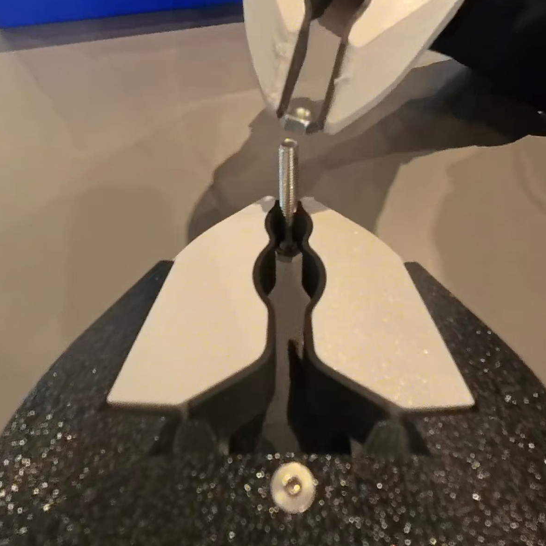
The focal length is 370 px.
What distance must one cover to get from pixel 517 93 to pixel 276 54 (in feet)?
0.821

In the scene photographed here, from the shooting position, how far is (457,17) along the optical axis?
203 mm

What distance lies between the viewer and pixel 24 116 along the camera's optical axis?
225 millimetres

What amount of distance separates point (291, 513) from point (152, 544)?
1.7cm

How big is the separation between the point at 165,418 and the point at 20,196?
0.184 metres

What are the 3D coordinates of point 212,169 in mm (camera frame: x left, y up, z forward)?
(34, 63, 214)

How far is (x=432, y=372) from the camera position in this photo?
71mm

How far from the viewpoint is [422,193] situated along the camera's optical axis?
216 mm

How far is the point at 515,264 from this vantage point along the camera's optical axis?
0.642ft

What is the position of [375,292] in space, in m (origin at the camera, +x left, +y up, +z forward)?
(-0.024, -0.004, 0.087)

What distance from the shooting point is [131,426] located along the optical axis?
6.6 centimetres

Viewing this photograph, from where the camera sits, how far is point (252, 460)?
2.24 inches

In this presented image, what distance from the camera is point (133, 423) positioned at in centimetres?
6.6

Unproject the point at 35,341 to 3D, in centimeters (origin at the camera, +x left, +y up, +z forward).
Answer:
(9.7, -2.6, 16.4)

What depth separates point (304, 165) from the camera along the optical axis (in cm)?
22.0
